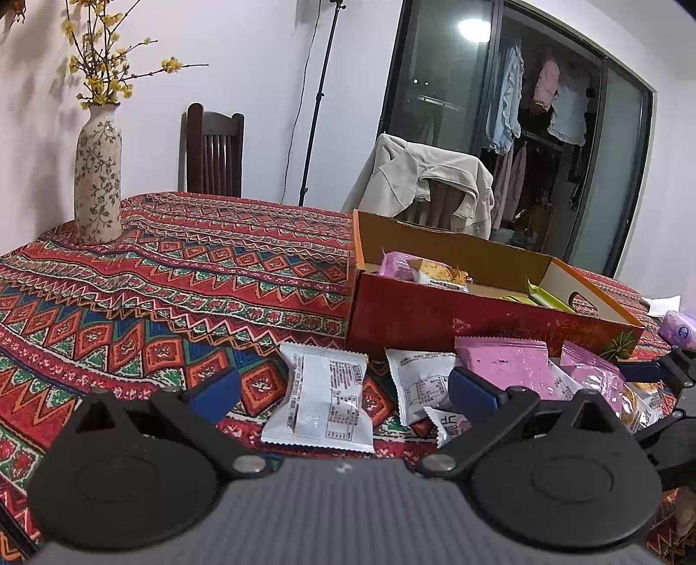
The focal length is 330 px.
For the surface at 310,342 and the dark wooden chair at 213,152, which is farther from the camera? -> dark wooden chair at 213,152
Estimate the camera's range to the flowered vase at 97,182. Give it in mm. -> 311
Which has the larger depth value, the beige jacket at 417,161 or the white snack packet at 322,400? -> beige jacket
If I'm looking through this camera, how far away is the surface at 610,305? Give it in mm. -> 300
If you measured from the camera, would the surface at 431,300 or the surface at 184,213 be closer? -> surface at 431,300
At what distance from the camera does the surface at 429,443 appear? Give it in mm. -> 179
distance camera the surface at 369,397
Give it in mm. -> 210
